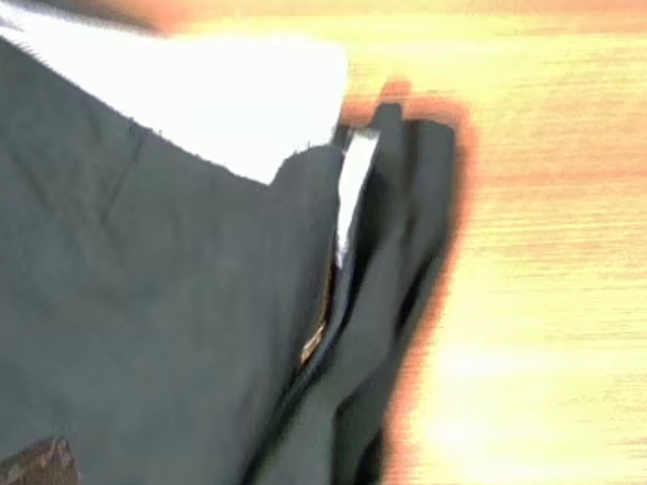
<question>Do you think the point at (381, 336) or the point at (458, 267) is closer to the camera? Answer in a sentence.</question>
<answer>The point at (381, 336) and the point at (458, 267) differ in depth, and the closer of them is the point at (381, 336).</answer>
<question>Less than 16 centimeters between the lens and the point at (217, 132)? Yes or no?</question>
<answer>no</answer>
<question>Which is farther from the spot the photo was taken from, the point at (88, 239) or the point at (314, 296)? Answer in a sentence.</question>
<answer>Of the point at (88, 239) and the point at (314, 296), the more remote from the camera is the point at (88, 239).</answer>
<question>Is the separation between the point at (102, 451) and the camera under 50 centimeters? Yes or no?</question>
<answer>yes</answer>
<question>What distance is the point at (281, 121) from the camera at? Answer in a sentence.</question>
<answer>The photo places the point at (281, 121) at a depth of 27.5 centimeters.</answer>
